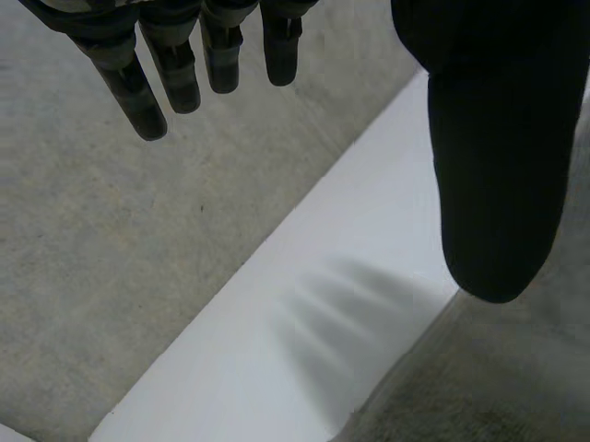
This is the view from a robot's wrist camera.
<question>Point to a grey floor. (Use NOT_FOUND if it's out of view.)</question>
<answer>(112, 258)</answer>
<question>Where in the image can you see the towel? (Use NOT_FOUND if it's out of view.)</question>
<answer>NOT_FOUND</answer>
